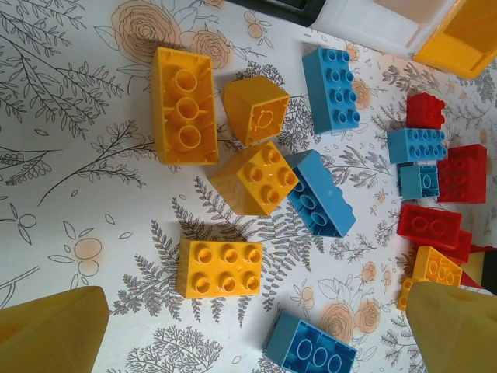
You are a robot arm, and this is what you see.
How long is the blue brick at x=328, y=77?
~64 mm

In this picture, how far from the camera is the blue brick at x=328, y=77?
~228 mm

how wide would u say the blue brick at x=328, y=77 is
~36 mm

Quick check: width of the blue lego at x=409, y=144?
~30 mm

How far away does the blue lego at x=409, y=144 sit from the point where this was shot?
~282 mm

